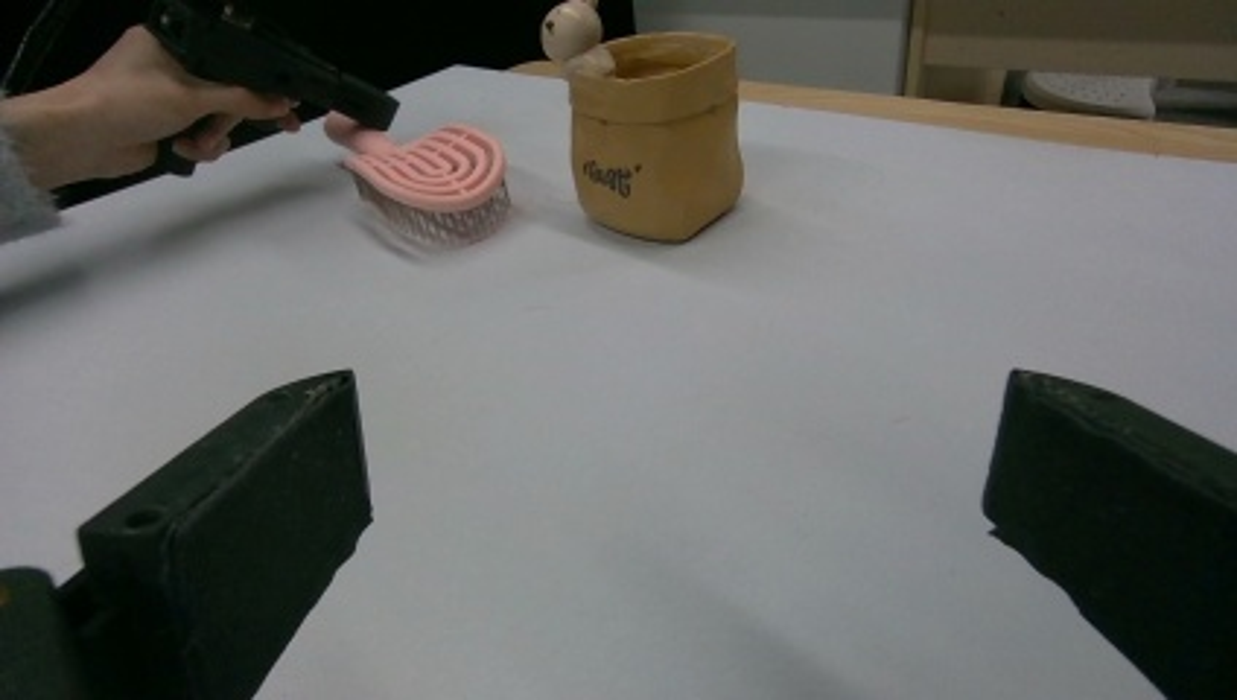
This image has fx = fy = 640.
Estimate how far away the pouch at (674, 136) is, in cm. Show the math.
Physical size ≈ 7.7 cm
Edges: (571, 141), (738, 134)
Size in the image = √((738 − 571)² + (141 − 134)²) = 167 px
Depth = focal length × physical size / size in the image = 640 × 7.7 / 167 = 29.5 cm
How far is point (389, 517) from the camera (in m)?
0.20
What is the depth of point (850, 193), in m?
0.31
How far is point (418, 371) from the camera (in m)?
0.25
